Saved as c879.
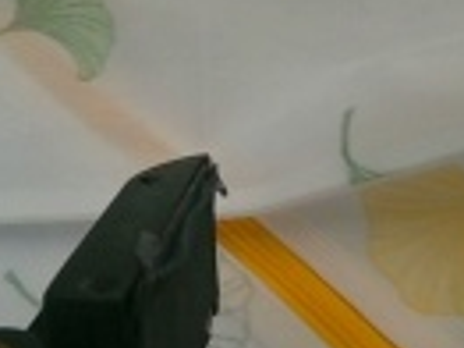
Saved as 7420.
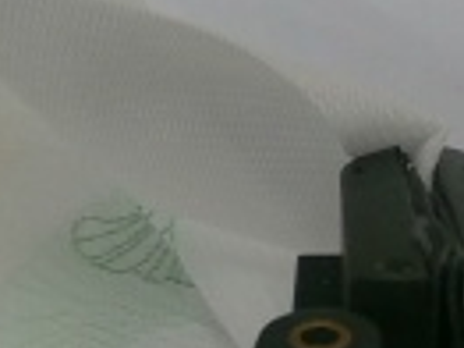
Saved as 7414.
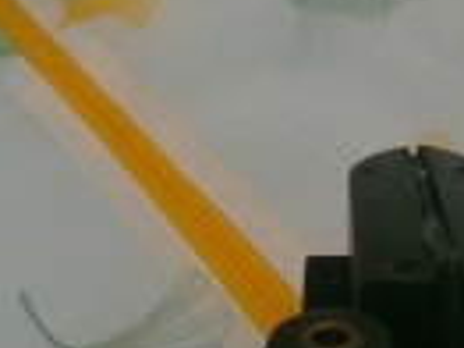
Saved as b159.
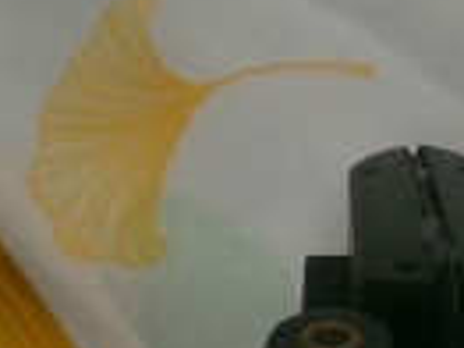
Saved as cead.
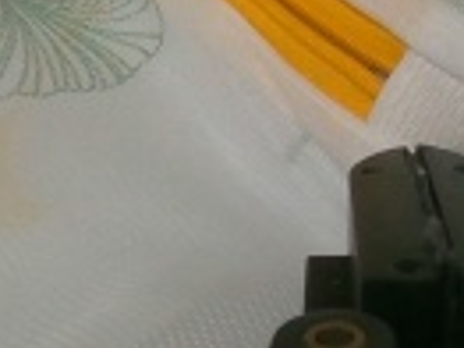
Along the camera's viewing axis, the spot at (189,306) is 108 mm out.
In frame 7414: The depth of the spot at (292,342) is 70 mm.
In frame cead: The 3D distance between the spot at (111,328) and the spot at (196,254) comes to 17 mm.
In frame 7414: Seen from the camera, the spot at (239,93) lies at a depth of 209 mm.
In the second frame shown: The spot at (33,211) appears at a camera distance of 187 mm.
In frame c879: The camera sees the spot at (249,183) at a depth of 190 mm.
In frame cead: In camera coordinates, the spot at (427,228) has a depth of 76 mm.
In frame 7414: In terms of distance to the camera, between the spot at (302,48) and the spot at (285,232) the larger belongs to the spot at (302,48).
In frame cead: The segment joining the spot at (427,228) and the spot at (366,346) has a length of 18 mm.
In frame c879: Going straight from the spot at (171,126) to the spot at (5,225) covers 48 mm.
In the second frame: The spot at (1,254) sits 184 mm from the camera.
